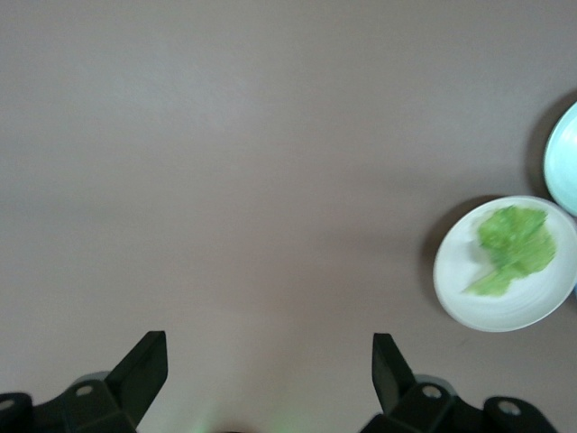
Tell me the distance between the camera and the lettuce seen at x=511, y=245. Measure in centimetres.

54.6 centimeters

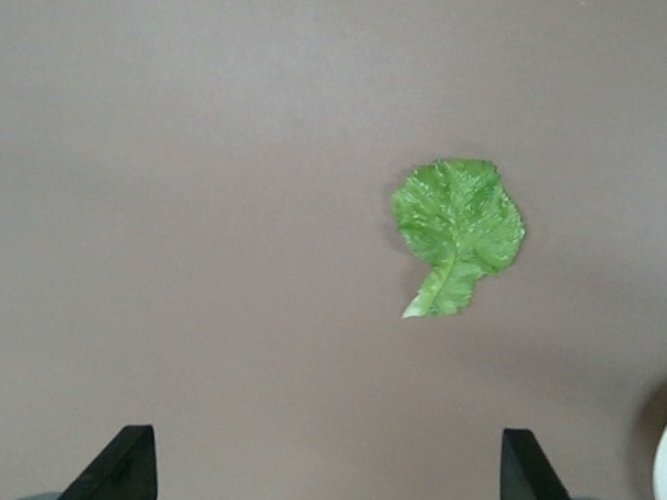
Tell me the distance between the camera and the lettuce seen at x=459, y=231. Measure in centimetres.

56.5 centimeters

